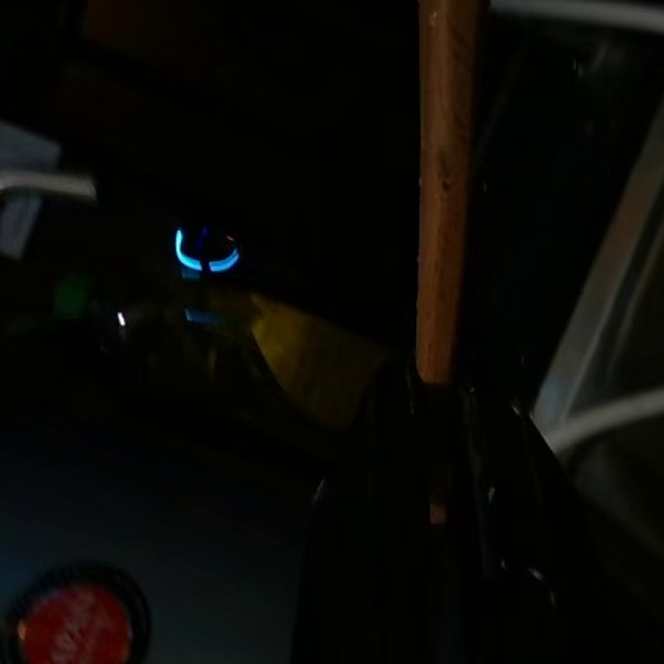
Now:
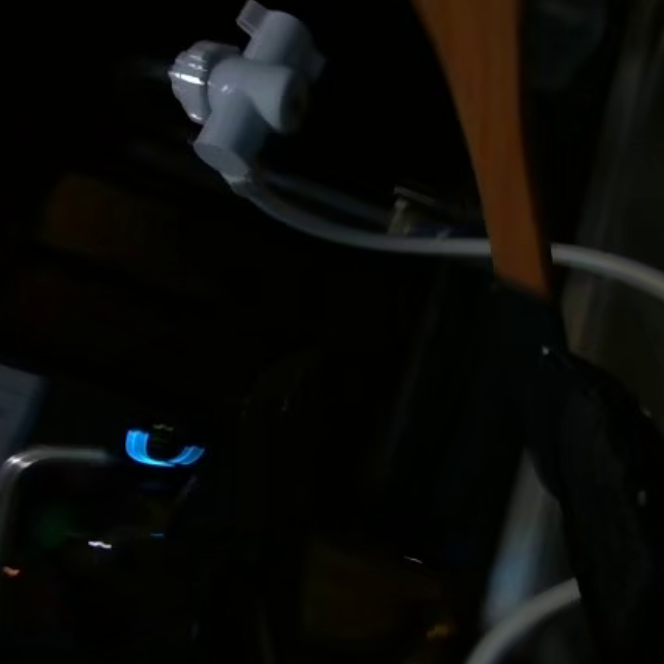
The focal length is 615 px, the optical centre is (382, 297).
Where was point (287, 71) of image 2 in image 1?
out of view
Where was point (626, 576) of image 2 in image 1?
on the gripper
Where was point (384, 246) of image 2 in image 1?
out of view
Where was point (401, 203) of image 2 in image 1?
out of view
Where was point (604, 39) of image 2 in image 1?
out of view
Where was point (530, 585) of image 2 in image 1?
[581, 398]
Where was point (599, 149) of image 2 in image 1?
out of view
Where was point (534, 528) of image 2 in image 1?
[594, 339]
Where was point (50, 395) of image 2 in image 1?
[67, 163]
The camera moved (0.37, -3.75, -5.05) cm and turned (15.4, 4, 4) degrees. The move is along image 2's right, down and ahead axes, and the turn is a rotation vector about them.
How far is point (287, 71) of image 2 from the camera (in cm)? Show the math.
Same point in image 1: out of view, so can't triangulate
Estimated depth ≈ 29.2 cm
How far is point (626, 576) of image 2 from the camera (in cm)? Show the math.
Same point in image 1: it moves with the camera, so can't triangulate
Estimated depth ≈ 6.7 cm
